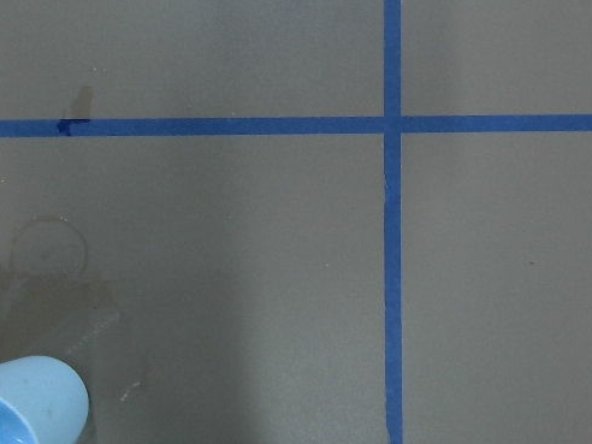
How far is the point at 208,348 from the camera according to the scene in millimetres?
332

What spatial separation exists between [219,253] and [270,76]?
0.353 ft

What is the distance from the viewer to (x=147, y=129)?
12.77 inches

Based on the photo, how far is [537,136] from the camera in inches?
12.80

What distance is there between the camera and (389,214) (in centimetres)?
32.8

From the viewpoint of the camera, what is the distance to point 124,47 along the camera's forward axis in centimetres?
32.2

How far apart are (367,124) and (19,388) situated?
22.8cm

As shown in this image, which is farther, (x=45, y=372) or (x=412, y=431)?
(x=412, y=431)

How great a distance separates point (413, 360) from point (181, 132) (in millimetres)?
193

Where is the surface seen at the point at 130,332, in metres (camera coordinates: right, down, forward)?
(-0.097, 0.065, 0.332)

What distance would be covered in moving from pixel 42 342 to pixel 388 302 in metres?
0.204

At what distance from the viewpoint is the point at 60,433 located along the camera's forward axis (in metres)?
0.282

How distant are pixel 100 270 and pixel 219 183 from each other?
0.281ft

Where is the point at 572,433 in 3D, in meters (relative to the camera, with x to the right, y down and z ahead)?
(0.169, 0.130, 0.336)

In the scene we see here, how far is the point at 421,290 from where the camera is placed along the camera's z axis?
0.330 m

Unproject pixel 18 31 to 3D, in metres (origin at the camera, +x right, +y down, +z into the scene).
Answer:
(-0.158, -0.109, 0.321)

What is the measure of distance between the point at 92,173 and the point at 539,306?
27.7 cm

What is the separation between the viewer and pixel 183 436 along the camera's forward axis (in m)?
0.335

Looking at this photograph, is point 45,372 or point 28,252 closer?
point 45,372

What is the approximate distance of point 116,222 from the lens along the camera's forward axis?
327mm
